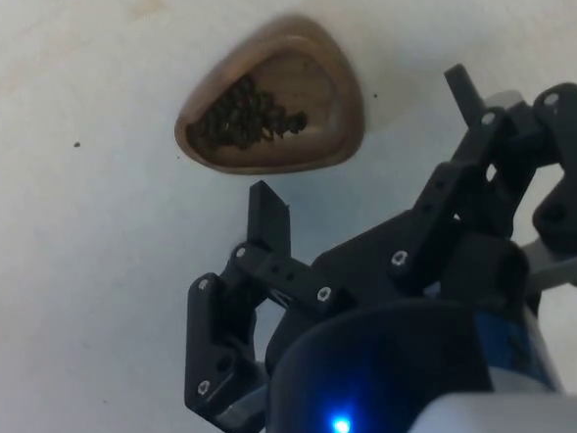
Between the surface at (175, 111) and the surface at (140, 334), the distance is 0.189 metres.
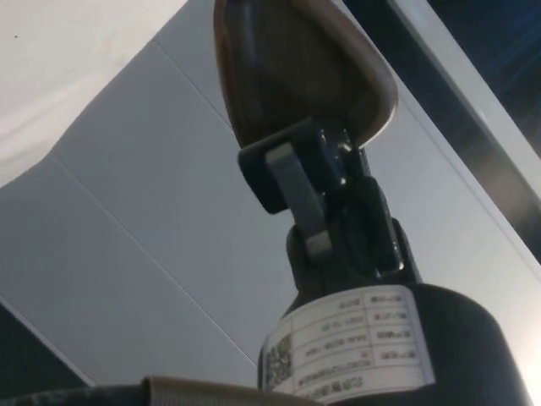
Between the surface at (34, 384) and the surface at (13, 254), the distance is 0.349 metres.
